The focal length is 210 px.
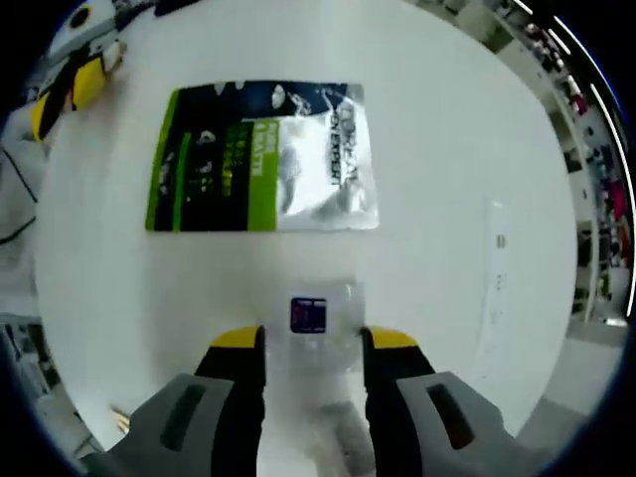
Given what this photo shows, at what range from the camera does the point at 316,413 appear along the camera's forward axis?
12.1 centimetres

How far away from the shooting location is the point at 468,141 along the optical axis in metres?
0.156

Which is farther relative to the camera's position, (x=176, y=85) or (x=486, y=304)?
(x=486, y=304)

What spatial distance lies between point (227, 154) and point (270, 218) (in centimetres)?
5.2

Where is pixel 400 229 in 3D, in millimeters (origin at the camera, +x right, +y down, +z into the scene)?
(59, -6, 138)

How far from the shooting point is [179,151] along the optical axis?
0.116m

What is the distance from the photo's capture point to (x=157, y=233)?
115 millimetres

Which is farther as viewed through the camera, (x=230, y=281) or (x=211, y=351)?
(x=230, y=281)

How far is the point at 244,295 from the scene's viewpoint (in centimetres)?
12.2

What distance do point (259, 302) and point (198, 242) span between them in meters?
0.054

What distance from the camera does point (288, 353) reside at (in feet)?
0.403

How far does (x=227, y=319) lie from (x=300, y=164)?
0.361ft

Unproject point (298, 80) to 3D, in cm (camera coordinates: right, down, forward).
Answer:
(-1.4, -12.3, 13.2)

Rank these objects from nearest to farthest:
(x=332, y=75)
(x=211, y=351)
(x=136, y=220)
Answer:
1. (x=211, y=351)
2. (x=136, y=220)
3. (x=332, y=75)

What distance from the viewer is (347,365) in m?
0.127

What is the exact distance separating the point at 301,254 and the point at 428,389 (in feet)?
0.327

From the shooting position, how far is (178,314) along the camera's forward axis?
114 mm

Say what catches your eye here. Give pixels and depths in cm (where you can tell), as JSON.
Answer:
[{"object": "white table", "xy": [448, 150], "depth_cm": 15.0}, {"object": "thin white paper strip", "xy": [494, 284], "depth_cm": 15.1}, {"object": "small clear packet", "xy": [310, 320]}]
